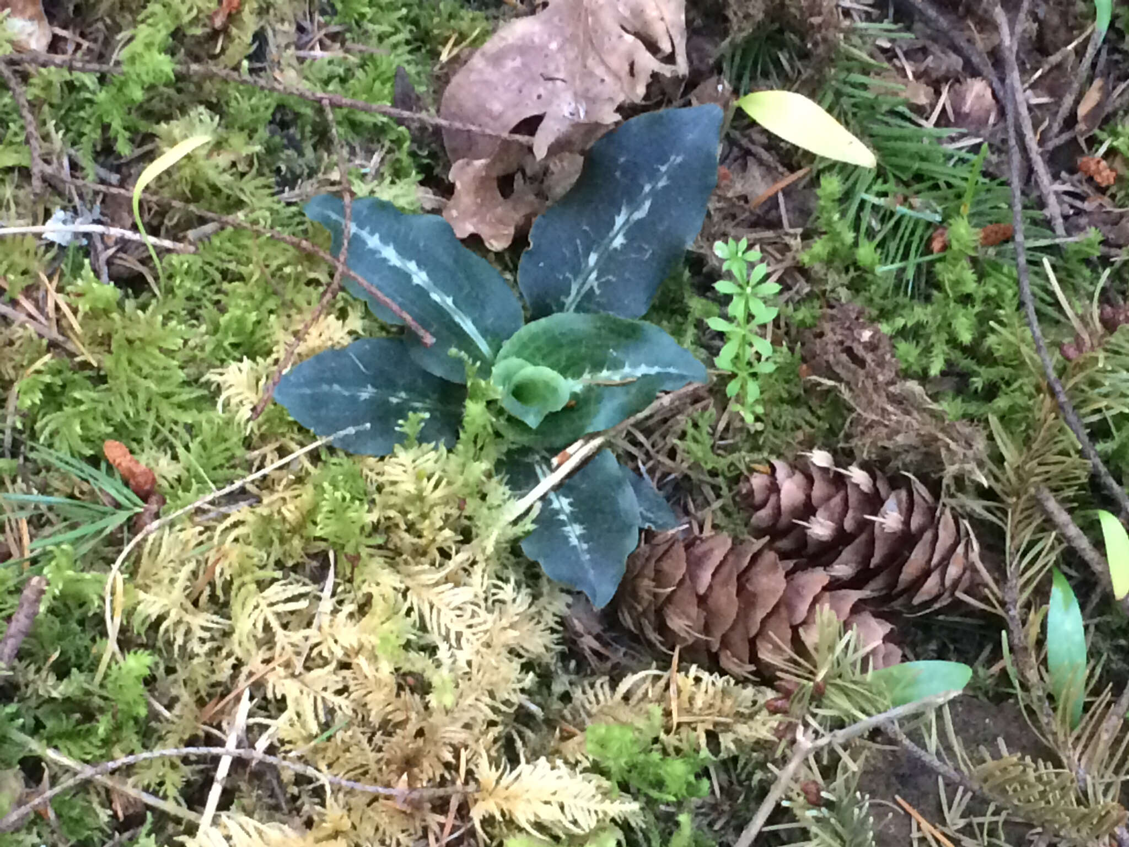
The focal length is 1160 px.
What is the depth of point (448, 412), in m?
0.27
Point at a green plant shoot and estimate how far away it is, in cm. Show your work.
Location: (743, 326)
Edge pixels: (743, 239), (750, 426)
Size in the image = √((750 − 743)² + (426 − 239)²) = 187 px
Real size ≈ 4.5 cm
Depth = focal length × real size / size in the image = 1160 × 4.5 / 187 = 27.9 cm
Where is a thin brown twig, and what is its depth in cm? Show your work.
Location: (264, 232)
Edge pixels: (0, 60), (434, 338)
Size in the image = √((434 − 0)² + (338 − 60)²) = 515 px
Real size ≈ 11.5 cm
Depth = focal length × real size / size in the image = 1160 × 11.5 / 515 = 25.9 cm
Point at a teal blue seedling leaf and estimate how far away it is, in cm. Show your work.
Location: (426, 283)
Edge pixels: (320, 194), (498, 346)
Size in the image = √((498 − 320)² + (346 − 194)²) = 234 px
Real size ≈ 5.4 cm
Depth = focal length × real size / size in the image = 1160 × 5.4 / 234 = 26.8 cm
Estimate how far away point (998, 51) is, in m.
0.30
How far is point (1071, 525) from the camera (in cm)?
27.0
